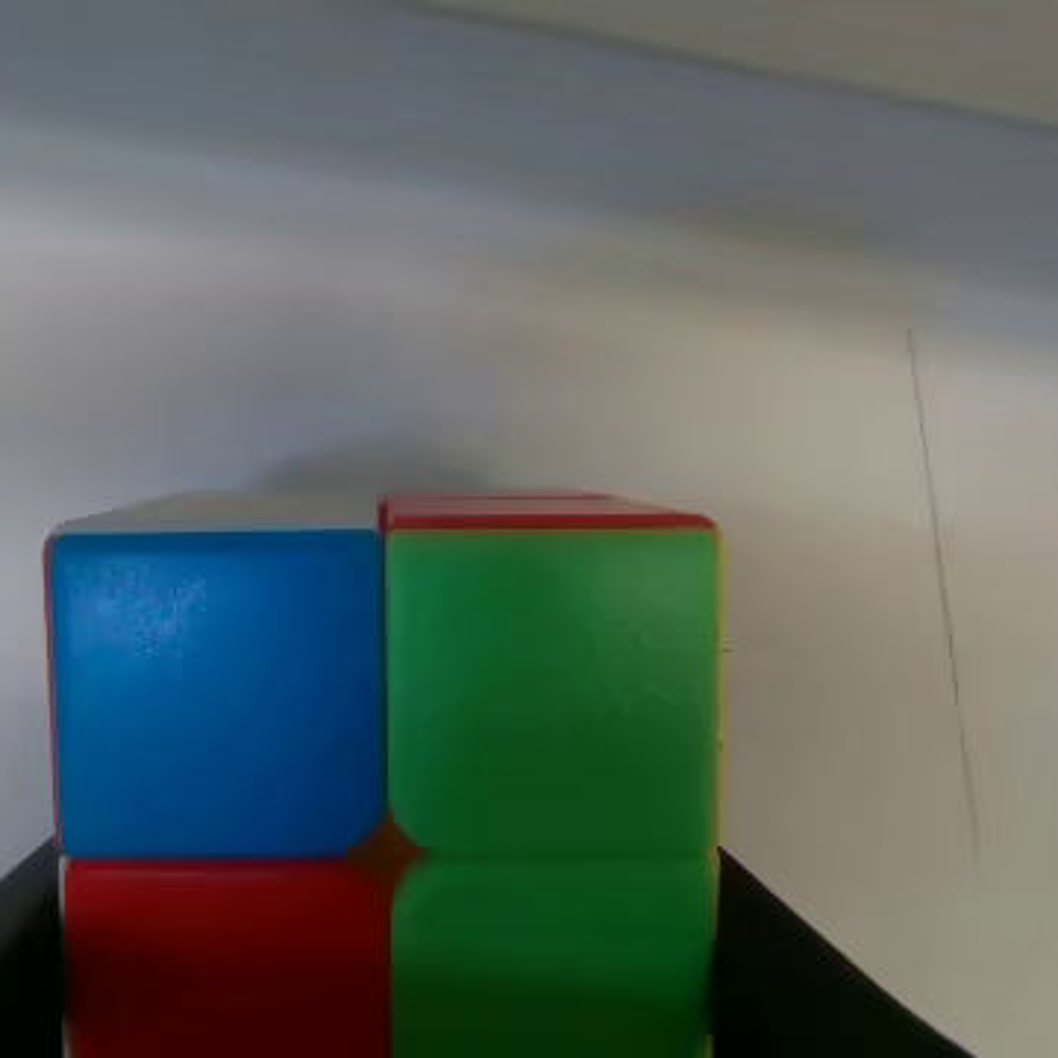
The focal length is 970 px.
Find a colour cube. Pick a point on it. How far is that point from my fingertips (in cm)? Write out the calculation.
Where the fingertips would meet: pixel (391, 834), depth ≈ 9.9 cm
Colour cube: pixel (383, 686), depth ≈ 7.1 cm
Ahead = object depth − fingertip depth = 7.1 − 9.9 = -2.8 cm
Right of the fingertips ≈ -0.1 cm
Down from the fingertips ≈ -2.0 cm
Distance = √(ahead² + right² + down²) = √((-2.8)² + (-0.1)² + (-2.0)²) = 3.4 cm
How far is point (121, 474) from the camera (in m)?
0.150
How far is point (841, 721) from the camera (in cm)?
15.6
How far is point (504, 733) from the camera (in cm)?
7.1
